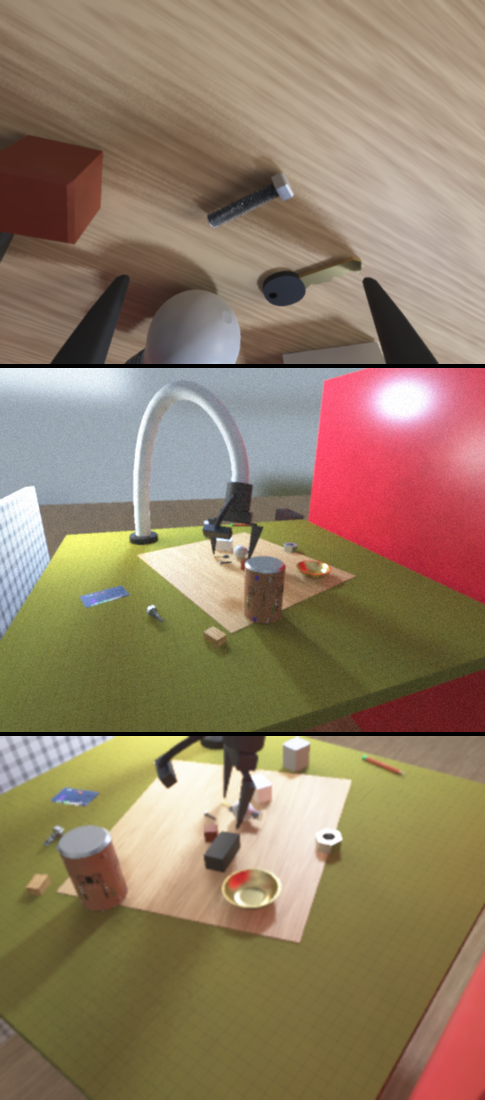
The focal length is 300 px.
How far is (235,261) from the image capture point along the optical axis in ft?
0.427

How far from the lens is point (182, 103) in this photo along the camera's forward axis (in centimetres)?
9.8

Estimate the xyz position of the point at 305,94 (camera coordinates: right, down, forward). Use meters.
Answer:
(0.020, -0.028, 0.097)

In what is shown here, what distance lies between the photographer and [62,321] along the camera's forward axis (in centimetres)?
14.6

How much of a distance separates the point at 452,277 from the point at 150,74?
6.00 inches

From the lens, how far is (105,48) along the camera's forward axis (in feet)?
0.294

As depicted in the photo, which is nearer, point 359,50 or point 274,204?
point 359,50

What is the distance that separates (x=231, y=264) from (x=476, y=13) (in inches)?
4.70

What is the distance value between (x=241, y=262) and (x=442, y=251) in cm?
8.7

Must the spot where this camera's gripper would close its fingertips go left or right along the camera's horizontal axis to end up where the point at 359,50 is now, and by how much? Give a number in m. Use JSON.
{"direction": "right", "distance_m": 0.034}

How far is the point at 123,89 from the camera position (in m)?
0.095

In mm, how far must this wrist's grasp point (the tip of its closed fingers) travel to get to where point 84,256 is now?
69

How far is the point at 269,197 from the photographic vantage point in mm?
107

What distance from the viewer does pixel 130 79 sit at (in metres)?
0.094

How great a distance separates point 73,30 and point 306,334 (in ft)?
0.530

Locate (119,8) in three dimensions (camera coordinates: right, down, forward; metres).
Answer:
(-0.034, -0.049, 0.085)

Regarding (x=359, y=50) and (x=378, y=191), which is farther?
(x=378, y=191)

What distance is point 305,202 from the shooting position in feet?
0.383

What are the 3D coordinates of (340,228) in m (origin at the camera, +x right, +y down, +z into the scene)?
(0.040, 0.019, 0.123)

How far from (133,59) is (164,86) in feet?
0.038

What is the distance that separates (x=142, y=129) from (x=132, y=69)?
0.019 meters

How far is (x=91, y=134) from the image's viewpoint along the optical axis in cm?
10.2

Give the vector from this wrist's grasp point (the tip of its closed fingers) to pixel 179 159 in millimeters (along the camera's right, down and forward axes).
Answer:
(-23, -49, -21)
